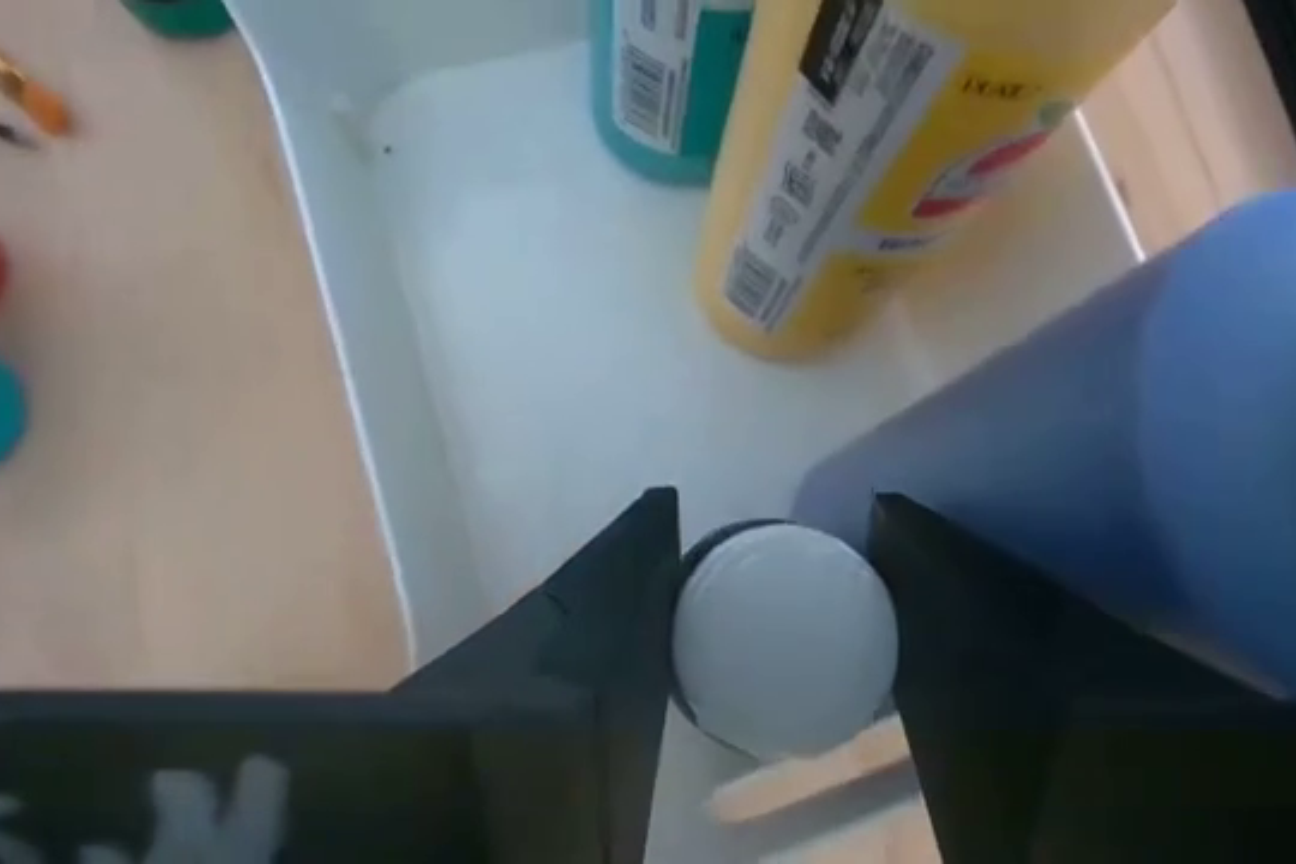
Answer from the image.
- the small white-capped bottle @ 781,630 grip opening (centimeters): 2.6
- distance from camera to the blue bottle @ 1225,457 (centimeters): 6.0
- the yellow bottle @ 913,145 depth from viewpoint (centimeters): 10.3
